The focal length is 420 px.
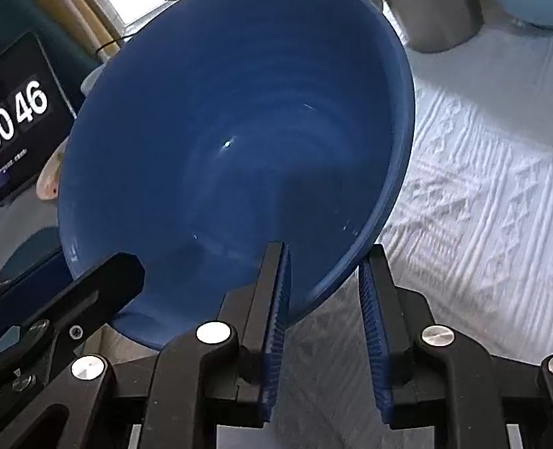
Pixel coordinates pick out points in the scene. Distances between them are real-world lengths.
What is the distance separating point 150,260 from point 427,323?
0.462 ft

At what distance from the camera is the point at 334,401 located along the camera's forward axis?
0.182 meters

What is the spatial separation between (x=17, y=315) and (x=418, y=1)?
316 millimetres

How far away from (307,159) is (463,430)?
0.155 metres

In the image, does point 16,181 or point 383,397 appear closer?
point 383,397

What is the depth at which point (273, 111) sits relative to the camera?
0.206 metres

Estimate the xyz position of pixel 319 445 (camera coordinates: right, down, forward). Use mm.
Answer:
(17, 103, 173)

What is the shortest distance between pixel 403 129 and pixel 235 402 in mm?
88

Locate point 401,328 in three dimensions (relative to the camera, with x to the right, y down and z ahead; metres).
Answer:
(0.026, 0.023, 0.085)

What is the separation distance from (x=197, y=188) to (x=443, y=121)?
15.8 centimetres

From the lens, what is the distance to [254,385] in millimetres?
77

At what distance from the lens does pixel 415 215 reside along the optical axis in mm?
219

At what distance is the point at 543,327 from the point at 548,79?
16.6 cm

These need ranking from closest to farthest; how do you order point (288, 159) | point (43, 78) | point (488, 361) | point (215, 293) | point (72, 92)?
point (488, 361) → point (215, 293) → point (288, 159) → point (43, 78) → point (72, 92)

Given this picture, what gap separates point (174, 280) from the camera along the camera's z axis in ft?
0.616

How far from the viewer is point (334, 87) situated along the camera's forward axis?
0.181 m

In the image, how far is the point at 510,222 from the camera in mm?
185

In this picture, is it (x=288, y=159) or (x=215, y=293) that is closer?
(x=215, y=293)

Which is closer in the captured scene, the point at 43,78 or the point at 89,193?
the point at 89,193

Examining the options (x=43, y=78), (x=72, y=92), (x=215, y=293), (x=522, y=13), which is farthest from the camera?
(x=72, y=92)

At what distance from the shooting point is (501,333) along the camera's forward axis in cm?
15.9

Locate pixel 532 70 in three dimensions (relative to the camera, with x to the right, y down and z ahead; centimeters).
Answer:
(17.1, -9.7, 22.6)

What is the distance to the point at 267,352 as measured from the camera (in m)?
0.083
